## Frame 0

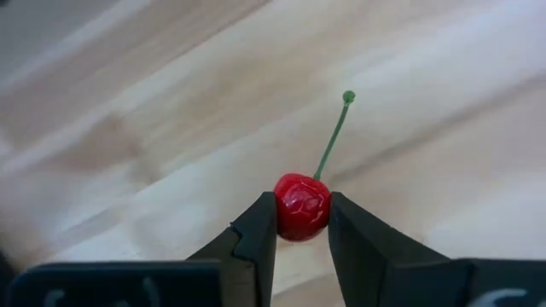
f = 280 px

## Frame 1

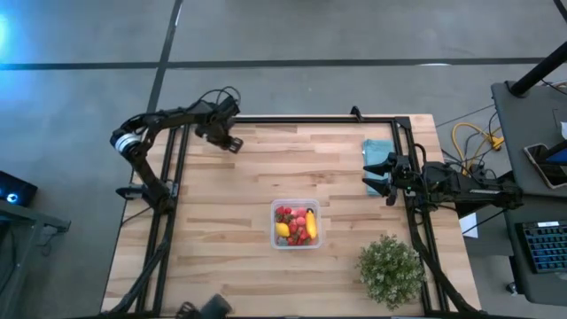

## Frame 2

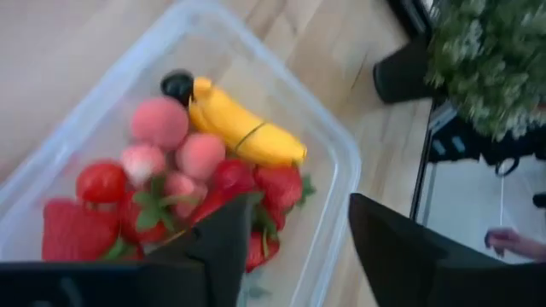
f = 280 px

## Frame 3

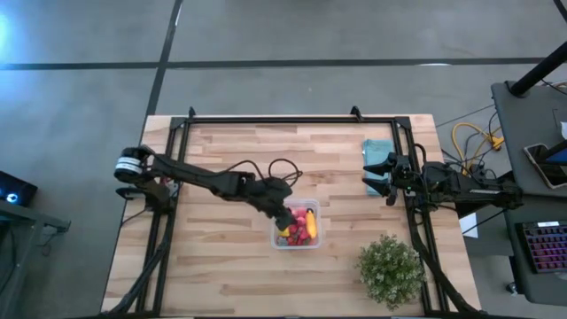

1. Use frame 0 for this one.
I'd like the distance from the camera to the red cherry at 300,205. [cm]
9.9 cm
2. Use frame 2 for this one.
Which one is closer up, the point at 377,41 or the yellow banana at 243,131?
The yellow banana at 243,131
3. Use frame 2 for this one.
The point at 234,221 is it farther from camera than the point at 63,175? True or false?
False
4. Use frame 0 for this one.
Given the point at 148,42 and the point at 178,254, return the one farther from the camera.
The point at 178,254
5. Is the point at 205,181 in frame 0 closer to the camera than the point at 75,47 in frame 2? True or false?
True
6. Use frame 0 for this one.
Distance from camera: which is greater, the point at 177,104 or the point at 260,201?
The point at 177,104
